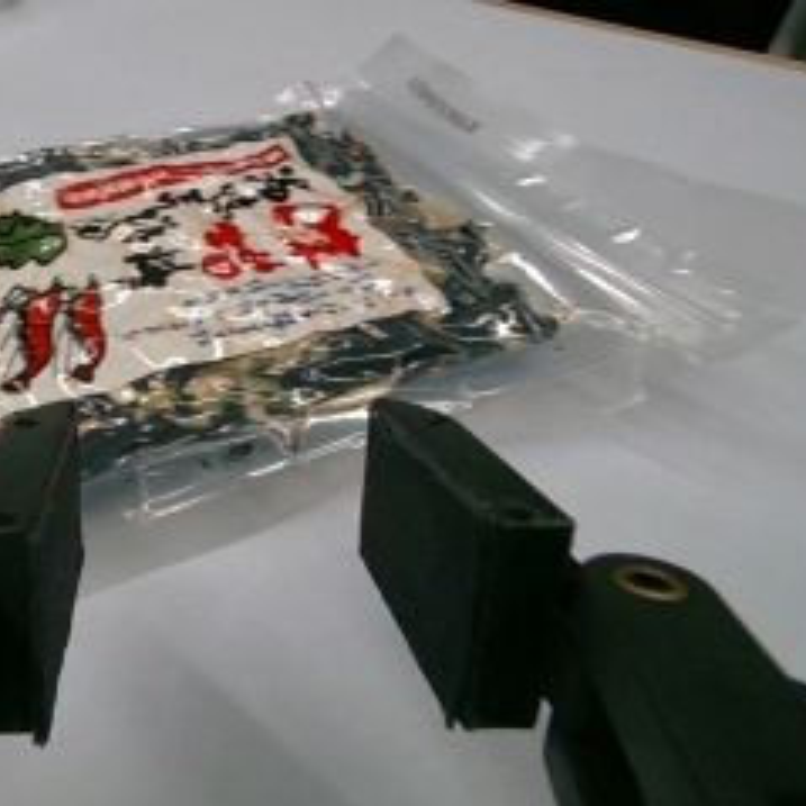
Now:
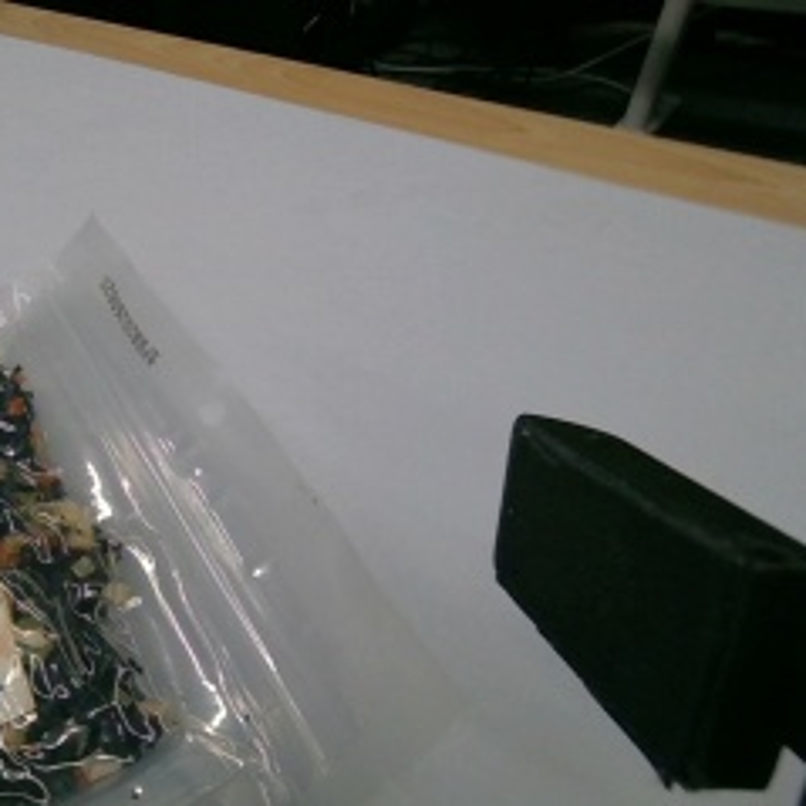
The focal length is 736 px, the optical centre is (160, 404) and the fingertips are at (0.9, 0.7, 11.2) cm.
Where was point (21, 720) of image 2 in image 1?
[438, 310]
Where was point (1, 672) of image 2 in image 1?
[414, 282]
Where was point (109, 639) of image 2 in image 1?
[497, 274]
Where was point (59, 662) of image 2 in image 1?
[458, 283]
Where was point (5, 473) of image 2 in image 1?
[368, 180]
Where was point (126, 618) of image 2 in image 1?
[502, 267]
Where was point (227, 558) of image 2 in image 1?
[583, 235]
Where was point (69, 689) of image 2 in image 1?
[474, 297]
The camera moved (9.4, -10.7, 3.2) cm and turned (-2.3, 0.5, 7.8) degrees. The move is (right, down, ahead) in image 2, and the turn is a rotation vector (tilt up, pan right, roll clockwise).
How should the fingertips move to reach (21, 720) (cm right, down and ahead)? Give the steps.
Same point in image 1: (438, 310)
Lens distortion: small
Corrected for the turn = (438, 310) rotated by (2.3, -0.5, -7.8) degrees = (415, 244)
Parallax in y = 244 − 720 = -476 px
Pixels from centre = 244 − 404 = -160 px
Depth = (focal length × move down − pixels from centre × move ahead) / parallax = (736 × (-10.7) − (-160) × 3.2) / (-476) = (-7875.2 − (-512)) / (-476) = -7363.2 / (-476) = 15.5 cm
Right of the camera = (x − centre x) × depth / focal length = (21 − 160) × 15.5 / 736 = -2.9 cm
Down from the camera = (y − centre y) × depth / focal length = (720 − 404) × 15.5 / 736 = 6.7 cm
From the fingertips = (right, down, depth) − fingertips = (-2.9, 6.7, 15.5) − (0.9, 0.7, 11.2) = (-3.8, 6.0, 4.3) cm
Would the fingertips close on that exact spot? no
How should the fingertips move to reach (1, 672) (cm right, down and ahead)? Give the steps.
Same point in image 1: (414, 282)
Lens distortion: small
Corrected for the turn = (414, 282) rotated by (2.3, -0.5, -7.8) degrees = (388, 219)
Parallax in y = 219 − 672 = -453 px
Pixels from centre = 219 − 404 = -185 px
Depth = (focal length × move down − pixels from centre × move ahead) / parallax = (736 × (-10.7) − (-185) × 3.2) / (-453) = (-7875.2 − (-592)) / (-453) = -7283.2 / (-453) = 16.1 cm
Right of the camera = (x − centre x) × depth / focal length = (1 − 160) × 16.1 / 736 = -3.5 cm
Down from the camera = (y − centre y) × depth / focal length = (672 − 404) × 16.1 / 736 = 5.9 cm
From the fingertips = (right, down, depth) − fingertips = (-3.5, 5.9, 16.1) − (0.9, 0.7, 11.2) = (-4.4, 5.2, 4.9) cm
Would the fingertips close on that exact spot? no
